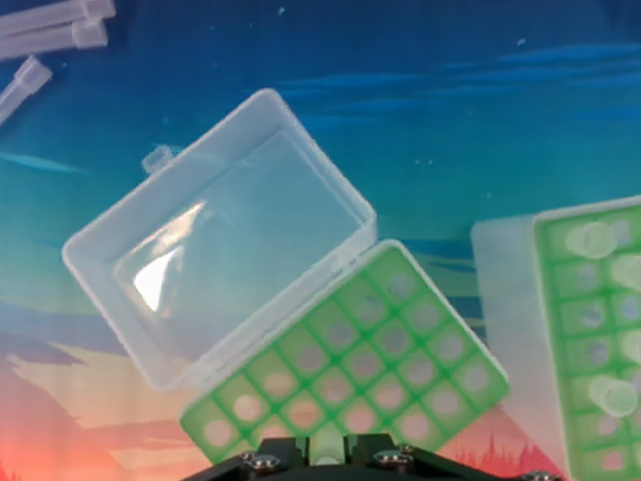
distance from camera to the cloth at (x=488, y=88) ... 17.5 in
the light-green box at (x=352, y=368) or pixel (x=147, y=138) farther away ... Pixel (x=147, y=138)
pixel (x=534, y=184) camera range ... 17.6 in
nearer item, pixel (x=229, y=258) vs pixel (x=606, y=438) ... Pixel (x=606, y=438)
